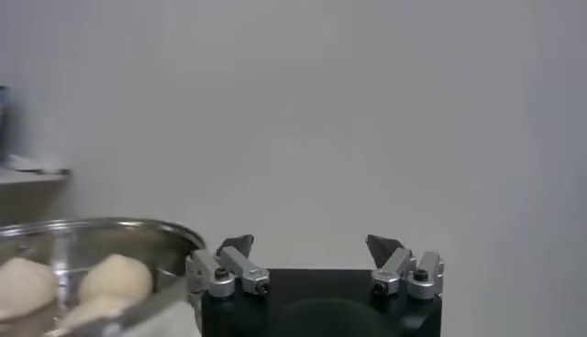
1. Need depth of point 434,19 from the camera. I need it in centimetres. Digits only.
45.0
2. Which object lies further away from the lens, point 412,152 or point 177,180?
point 177,180
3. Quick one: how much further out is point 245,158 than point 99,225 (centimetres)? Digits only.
19.4
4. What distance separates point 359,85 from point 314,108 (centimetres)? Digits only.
8.9
